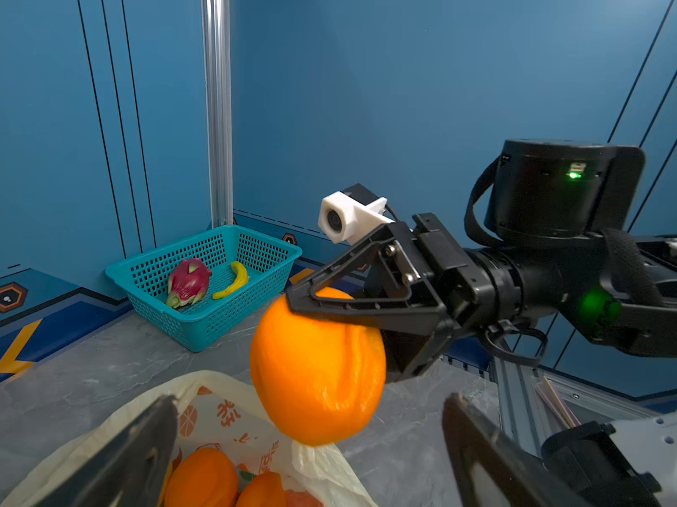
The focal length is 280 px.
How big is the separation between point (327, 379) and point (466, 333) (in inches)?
3.75

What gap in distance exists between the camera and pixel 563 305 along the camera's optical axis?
0.21 meters

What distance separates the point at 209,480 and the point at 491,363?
0.57 meters

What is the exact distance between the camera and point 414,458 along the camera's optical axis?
421 millimetres

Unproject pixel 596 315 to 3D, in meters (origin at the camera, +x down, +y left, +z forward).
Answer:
(0.036, -0.161, 0.197)

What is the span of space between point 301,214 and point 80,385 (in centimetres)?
52.0

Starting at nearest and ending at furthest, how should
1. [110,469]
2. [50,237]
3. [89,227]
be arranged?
[110,469] → [50,237] → [89,227]

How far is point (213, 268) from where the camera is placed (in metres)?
0.75

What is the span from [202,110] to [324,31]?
0.33 m

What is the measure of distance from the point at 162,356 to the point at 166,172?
37.3 cm

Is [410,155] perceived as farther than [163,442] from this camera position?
Yes

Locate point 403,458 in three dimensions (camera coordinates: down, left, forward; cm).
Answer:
(27.0, -8.9, 41.8)

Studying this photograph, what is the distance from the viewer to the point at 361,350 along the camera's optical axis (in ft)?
0.49

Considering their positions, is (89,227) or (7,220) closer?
(7,220)

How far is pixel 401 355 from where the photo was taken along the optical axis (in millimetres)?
189

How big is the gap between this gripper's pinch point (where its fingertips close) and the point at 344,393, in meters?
0.05

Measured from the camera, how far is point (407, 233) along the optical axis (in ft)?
0.61

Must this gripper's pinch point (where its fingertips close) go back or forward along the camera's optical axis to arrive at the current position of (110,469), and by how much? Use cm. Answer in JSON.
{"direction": "back", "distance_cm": 3.6}

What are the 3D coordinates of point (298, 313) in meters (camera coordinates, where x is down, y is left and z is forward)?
(0.030, 0.022, 0.152)

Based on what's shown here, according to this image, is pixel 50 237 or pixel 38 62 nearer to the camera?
pixel 38 62

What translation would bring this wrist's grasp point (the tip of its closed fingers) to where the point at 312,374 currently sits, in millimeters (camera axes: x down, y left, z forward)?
(6, 3, 45)

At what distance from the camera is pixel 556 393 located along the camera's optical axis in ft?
1.78

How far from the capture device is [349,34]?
21.60 inches

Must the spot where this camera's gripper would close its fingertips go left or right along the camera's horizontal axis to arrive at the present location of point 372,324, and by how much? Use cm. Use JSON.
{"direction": "right", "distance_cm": 2.7}

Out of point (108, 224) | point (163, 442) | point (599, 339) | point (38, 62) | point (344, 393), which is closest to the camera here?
point (163, 442)

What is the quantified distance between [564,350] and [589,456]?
13.84 inches

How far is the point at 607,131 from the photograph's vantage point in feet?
1.56
